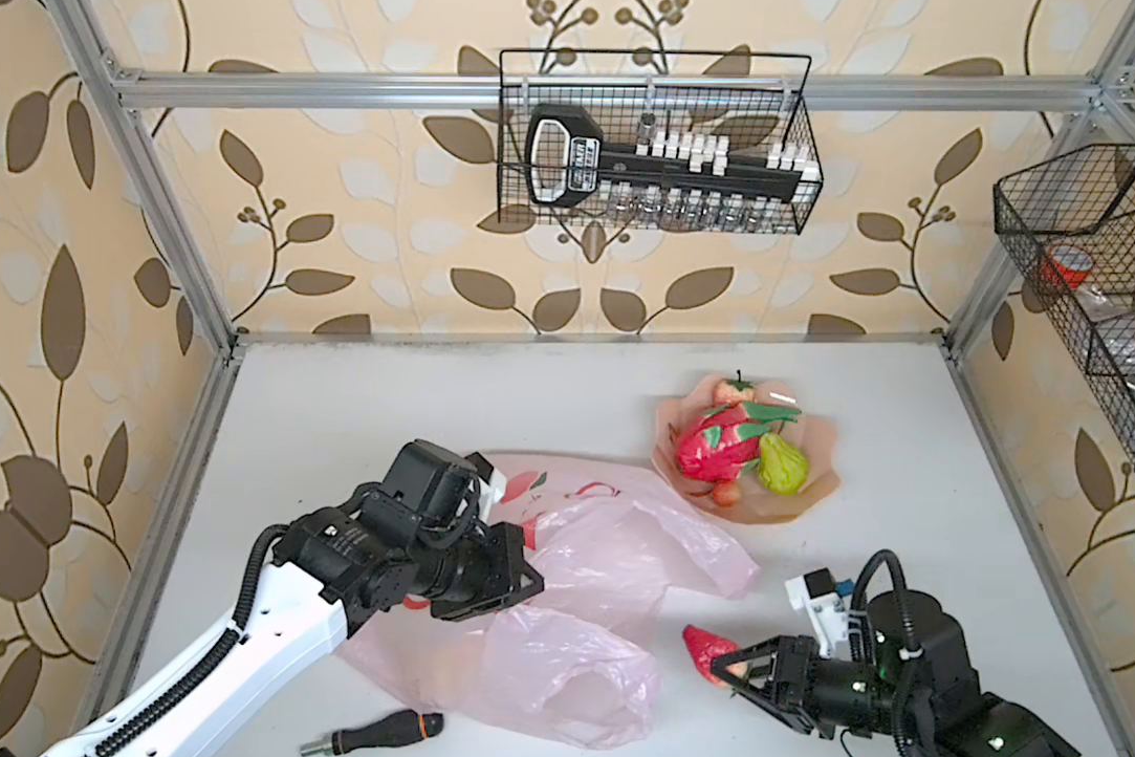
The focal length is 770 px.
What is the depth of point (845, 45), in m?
0.904
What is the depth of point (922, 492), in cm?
103.8
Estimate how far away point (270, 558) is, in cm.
52.8
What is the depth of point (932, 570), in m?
0.968
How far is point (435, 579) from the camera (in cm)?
62.8
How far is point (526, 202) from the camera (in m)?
0.915
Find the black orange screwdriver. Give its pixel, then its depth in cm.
(402, 728), 83.0 cm
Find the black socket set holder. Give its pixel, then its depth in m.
(569, 165), 0.858 m
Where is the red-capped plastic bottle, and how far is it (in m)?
(1120, 333), 0.720 m
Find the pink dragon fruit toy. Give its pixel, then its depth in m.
(721, 444), 0.978 m
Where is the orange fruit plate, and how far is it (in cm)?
(673, 411), 108.2 cm
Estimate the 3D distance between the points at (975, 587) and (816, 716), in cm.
40.4
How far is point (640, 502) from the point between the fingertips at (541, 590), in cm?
16.1
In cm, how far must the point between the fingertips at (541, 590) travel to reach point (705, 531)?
20.6
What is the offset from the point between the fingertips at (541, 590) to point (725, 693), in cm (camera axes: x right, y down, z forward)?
18.2, 10.3, 0.6
